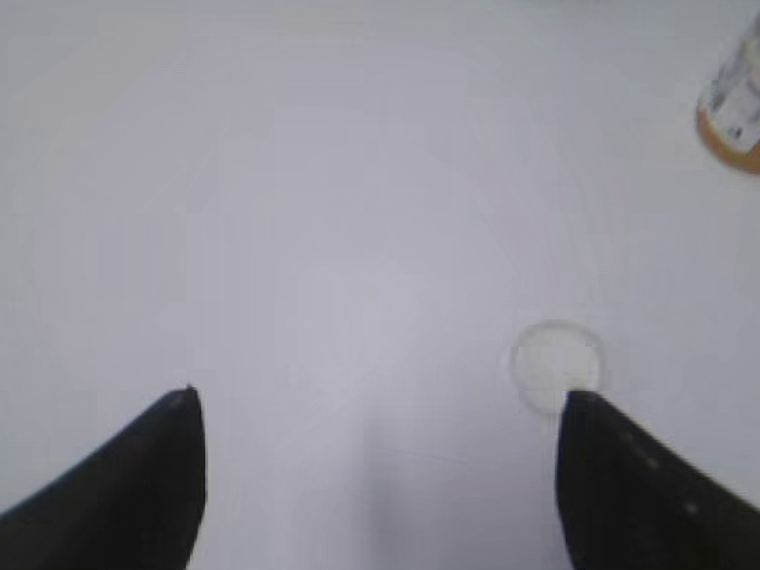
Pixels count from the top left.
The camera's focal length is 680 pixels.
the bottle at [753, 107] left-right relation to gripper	right
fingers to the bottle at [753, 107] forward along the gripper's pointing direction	0.163 m
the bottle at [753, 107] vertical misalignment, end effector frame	up 0.036 m
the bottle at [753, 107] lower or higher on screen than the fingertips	higher
